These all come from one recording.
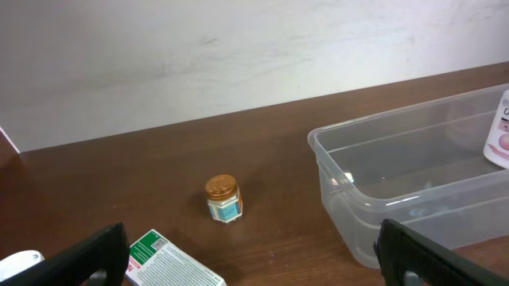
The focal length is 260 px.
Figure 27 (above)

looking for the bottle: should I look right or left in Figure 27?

right

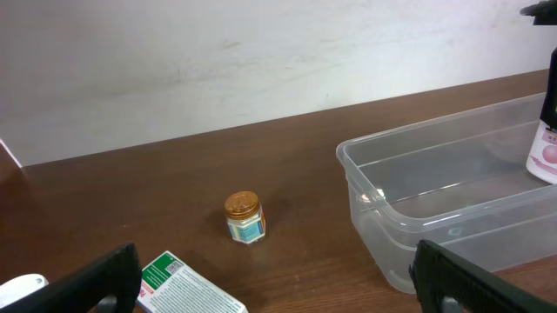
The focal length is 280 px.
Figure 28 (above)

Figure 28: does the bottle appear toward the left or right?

right

